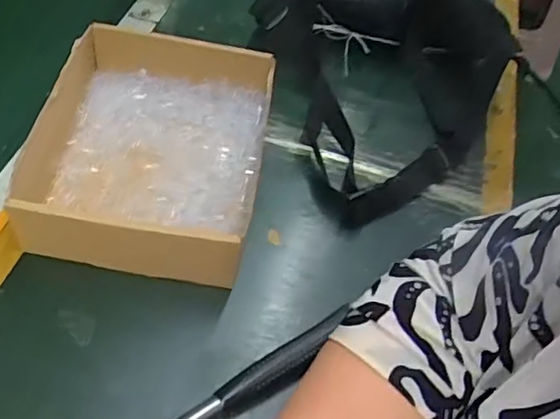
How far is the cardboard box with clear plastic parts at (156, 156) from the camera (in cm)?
50.0
